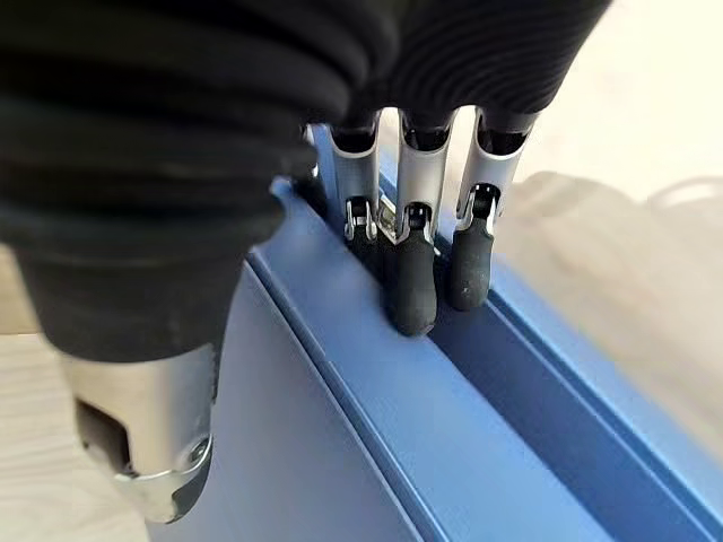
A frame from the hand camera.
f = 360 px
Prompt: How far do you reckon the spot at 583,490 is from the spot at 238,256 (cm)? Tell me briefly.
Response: The direct distance between the spot at 583,490 and the spot at 238,256 works out to 12.5cm.

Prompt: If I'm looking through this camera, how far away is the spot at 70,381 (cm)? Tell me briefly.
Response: The camera sees the spot at 70,381 at a depth of 6.3cm.

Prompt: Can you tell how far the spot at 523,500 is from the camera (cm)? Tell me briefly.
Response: Along the camera's viewing axis, the spot at 523,500 is 9.0cm out.

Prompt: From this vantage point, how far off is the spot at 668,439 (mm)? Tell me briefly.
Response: From where the picture was taken, the spot at 668,439 is about 106mm away.

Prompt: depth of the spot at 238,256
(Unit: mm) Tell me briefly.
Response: The range from the camera to the spot at 238,256 is 58mm.

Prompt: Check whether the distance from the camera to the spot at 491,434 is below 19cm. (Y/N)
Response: Y

